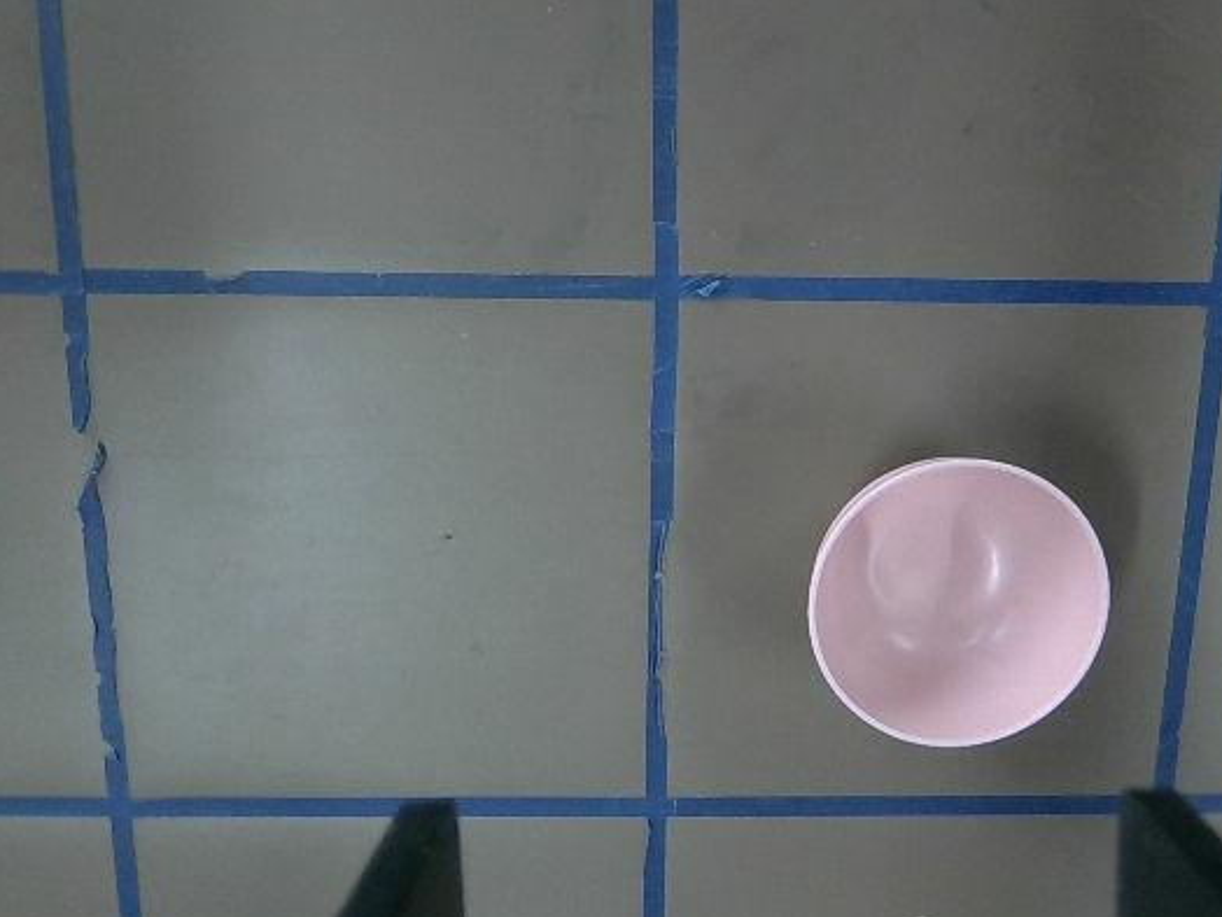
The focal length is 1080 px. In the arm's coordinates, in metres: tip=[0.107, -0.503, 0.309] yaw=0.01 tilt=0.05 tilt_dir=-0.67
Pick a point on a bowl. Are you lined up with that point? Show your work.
Bowl: at (959, 579)
Where the gripper would land: (707, 469)
Gap right in the picture ≈ 0.109 m
Gap up in the picture ≈ -0.053 m
Picture right, in the arm's axes = (cos(yaw), sin(yaw)) = (cos(0.01), sin(0.01)) = (1.000, 0.010)
Picture up, in the arm's axes = (-sin(yaw), cos(yaw)) = (-0.010, 1.000)
Move = gap right × picture right + gap up × picture up = 0.109 × (1.000, 0.010) + (-0.053) × (-0.010, 1.000) = (0.110, -0.052) m
Target = tip + move = (0.107, -0.503) + (0.110, -0.052) = (0.217, -0.555) m
Distance to move = √(0.110² + (-0.052)²) = 0.122 m
Lined up (within 0.02 m)? 0.122 ≥ 0.02, so no
